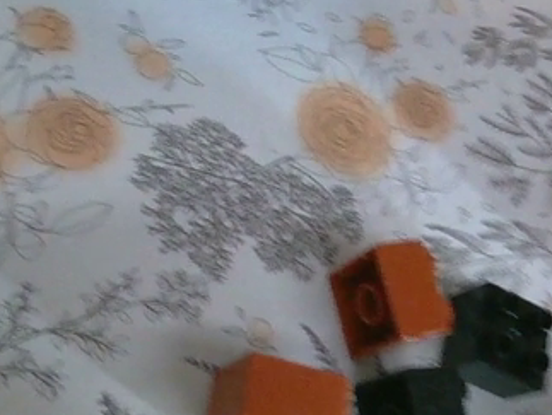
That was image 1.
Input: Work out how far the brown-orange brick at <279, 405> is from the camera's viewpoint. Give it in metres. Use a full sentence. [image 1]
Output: From where the picture was taken, the brown-orange brick at <279, 405> is about 0.176 metres away.
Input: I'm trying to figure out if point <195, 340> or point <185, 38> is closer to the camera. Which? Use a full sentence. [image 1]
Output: Checking point <195, 340> against point <185, 38>, the one with less depth is point <195, 340>.
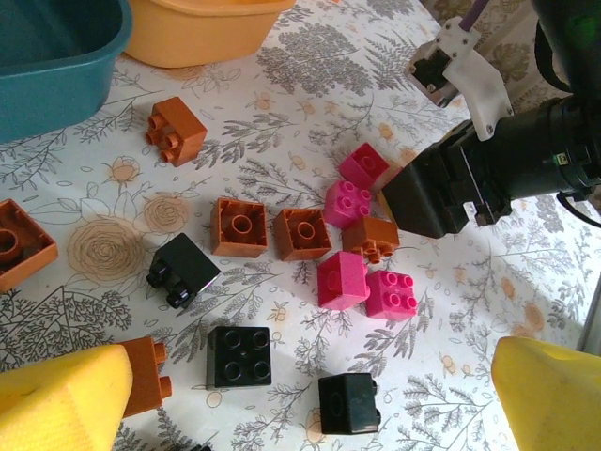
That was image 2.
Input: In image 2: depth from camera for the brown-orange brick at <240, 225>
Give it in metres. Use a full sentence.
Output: The camera sees the brown-orange brick at <240, 225> at a depth of 0.237 metres.
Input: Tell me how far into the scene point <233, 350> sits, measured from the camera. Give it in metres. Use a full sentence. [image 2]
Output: The z-distance from the camera to point <233, 350> is 0.196 metres.
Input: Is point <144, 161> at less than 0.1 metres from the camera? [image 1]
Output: No.
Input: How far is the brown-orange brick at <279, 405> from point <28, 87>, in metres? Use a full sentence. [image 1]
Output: The real-world distance between the brown-orange brick at <279, 405> and point <28, 87> is approximately 0.131 metres.
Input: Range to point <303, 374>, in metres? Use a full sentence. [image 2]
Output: Point <303, 374> sits 0.229 metres from the camera.
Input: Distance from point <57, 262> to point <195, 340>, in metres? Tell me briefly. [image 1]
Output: Straight-line distance, point <195, 340> to point <57, 262>: 0.049 metres.
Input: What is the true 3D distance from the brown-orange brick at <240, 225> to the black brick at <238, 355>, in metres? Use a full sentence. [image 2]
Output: The brown-orange brick at <240, 225> and the black brick at <238, 355> are 0.081 metres apart.
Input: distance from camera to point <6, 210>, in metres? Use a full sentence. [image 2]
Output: Along the camera's viewing axis, point <6, 210> is 0.175 metres out.
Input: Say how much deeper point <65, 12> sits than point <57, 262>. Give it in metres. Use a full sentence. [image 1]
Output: Point <65, 12> sits deeper in the scene than point <57, 262>, by 0.037 metres.
